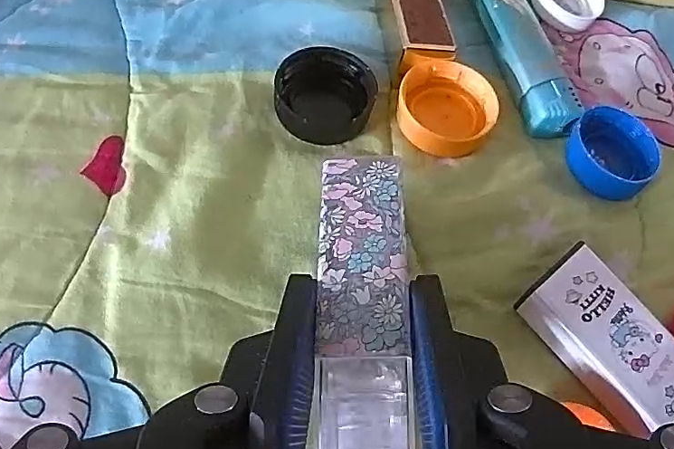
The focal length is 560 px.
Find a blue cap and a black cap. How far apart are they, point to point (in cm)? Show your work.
Blue cap: pixel (612, 153), depth ≈ 17.1 cm
Black cap: pixel (325, 92), depth ≈ 16.6 cm
Offset across the image ≈ 9.5 cm
Depth offset = 17.1 - 16.6 = 0.5 cm
Total distance = √(offset across the image² + depth offset²) = √(9.5² + 0.5²) = 9.5 cm
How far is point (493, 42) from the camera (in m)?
0.195
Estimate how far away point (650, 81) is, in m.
0.206
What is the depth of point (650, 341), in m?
0.123
